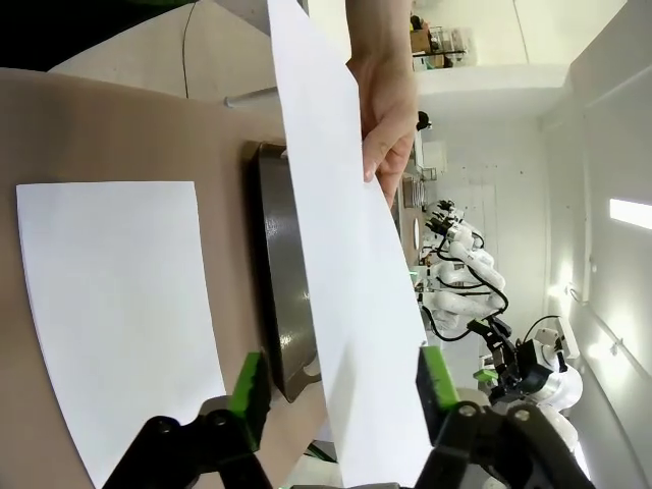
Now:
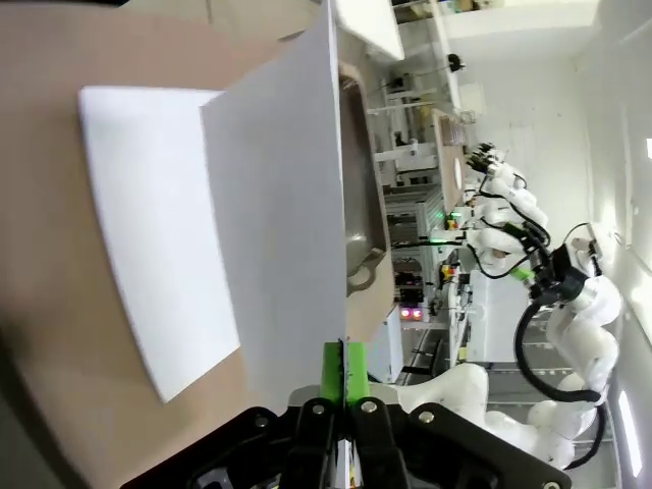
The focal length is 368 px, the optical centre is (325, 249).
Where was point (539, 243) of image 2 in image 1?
[504, 339]
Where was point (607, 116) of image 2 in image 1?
[570, 176]
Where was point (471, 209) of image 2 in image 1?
[427, 268]
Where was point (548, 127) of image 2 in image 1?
[509, 186]
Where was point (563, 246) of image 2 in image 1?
[530, 341]
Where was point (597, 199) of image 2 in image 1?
[555, 257]
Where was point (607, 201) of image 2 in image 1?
[565, 258]
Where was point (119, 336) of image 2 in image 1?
[64, 458]
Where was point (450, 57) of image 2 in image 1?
[418, 115]
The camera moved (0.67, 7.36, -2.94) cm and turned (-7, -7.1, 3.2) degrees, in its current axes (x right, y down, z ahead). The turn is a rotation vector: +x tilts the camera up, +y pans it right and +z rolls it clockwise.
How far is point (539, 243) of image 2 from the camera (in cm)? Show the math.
In image 1: (504, 339)
Lens distortion: too large to triangulate
Estimated depth ~ 54.8 cm
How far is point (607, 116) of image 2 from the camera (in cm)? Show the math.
In image 1: (570, 176)
Lens distortion: too large to triangulate
Estimated depth ~ 285.6 cm
